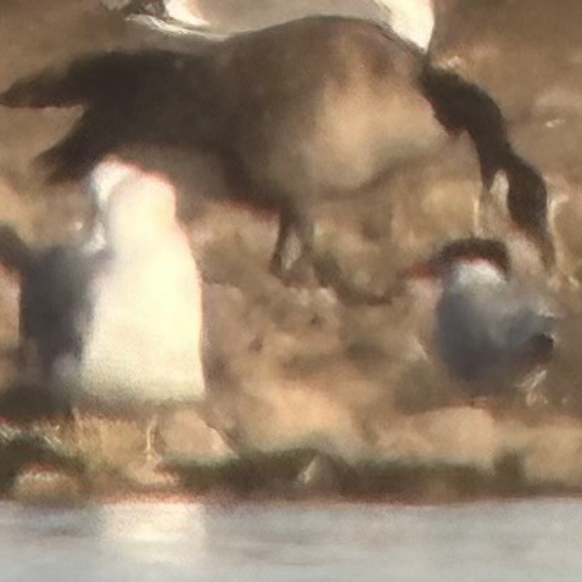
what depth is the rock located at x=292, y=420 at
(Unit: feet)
9.8
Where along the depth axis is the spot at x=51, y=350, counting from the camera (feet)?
9.9
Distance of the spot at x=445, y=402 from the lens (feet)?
9.8
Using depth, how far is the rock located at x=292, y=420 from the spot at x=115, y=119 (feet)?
1.5
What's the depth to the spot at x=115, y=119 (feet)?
10.1
